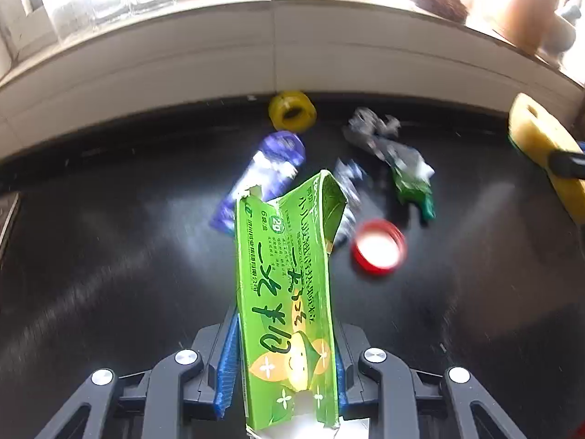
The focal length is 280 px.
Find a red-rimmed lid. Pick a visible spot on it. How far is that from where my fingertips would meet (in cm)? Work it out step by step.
Where the fingertips would meet: pixel (277, 307), depth ~ 13.1 cm
Red-rimmed lid: pixel (379, 245), depth ~ 26.1 cm
Ahead = object depth - fingertip depth = 26.1 - 13.1 = 13.0 cm
Right of the fingertips ~ 9.9 cm
Down from the fingertips ~ -2.4 cm
Total distance = sqrt(ahead**2 + right**2 + down**2) = sqrt(13.0**2 + 9.9**2 + (-2.4)**2) = 16.5 cm
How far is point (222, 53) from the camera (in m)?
0.281
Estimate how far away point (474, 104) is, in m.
0.344
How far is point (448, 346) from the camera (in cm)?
21.5
